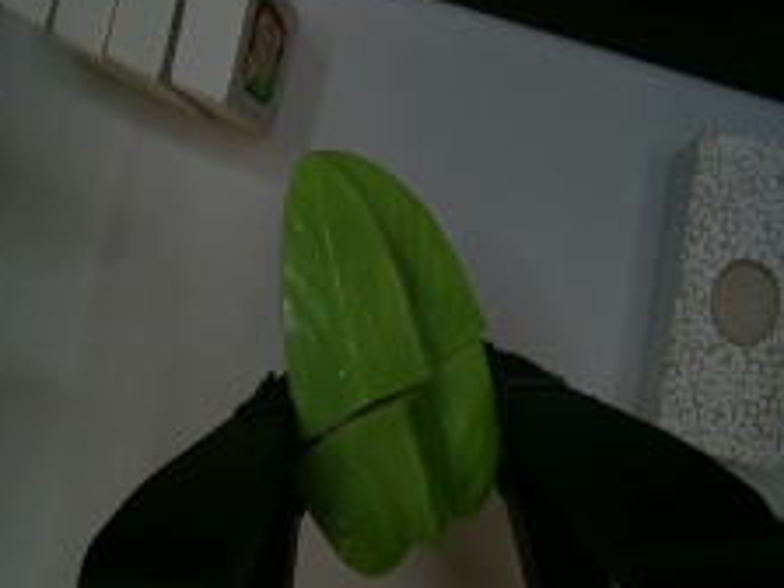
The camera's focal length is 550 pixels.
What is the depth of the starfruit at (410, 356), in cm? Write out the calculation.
Real span ≈ 4.0 cm
Edge pixels: (289, 370), (480, 348)
Apparent span = √((480 − 289)² + (370 − 348)²) = 192 px
Depth = focal length × real span / apparent span = 550 × 4.0 / 192 = 11.5 cm
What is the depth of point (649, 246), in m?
0.181
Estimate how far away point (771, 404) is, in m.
0.161
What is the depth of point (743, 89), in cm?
17.6
